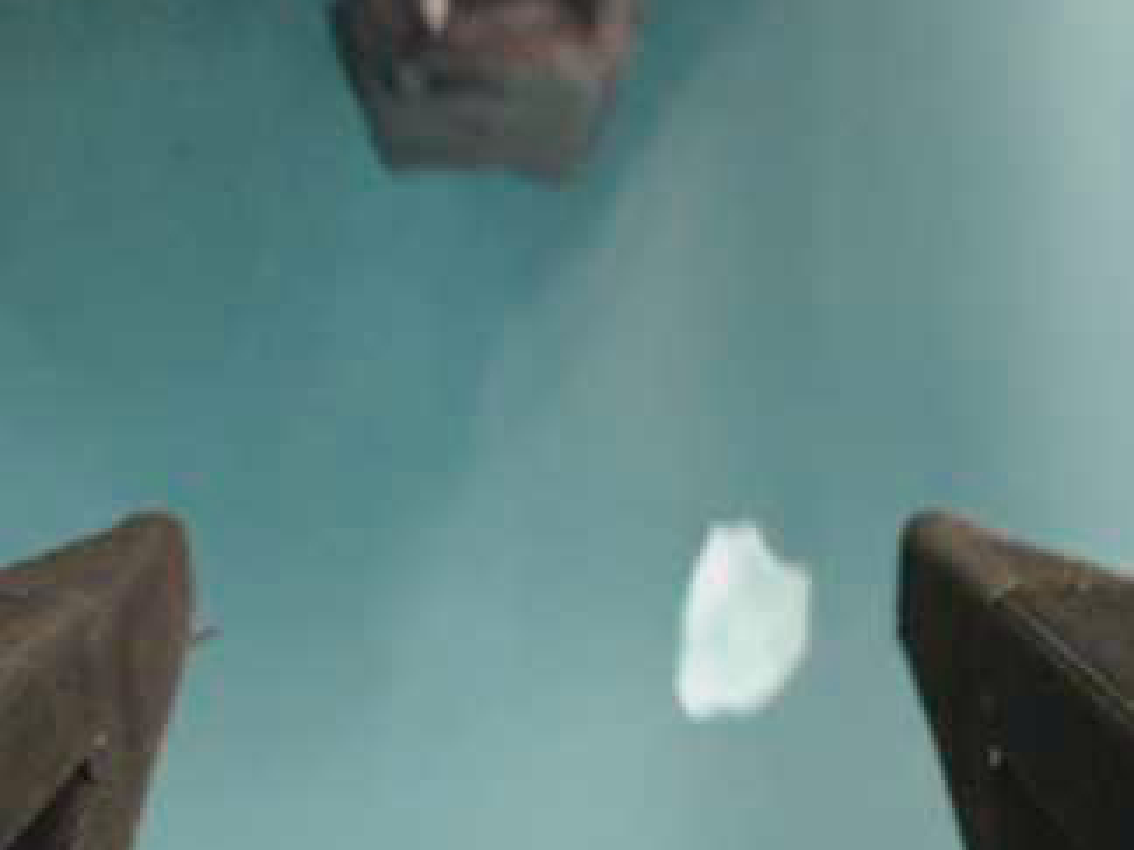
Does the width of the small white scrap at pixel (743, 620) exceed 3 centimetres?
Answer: No
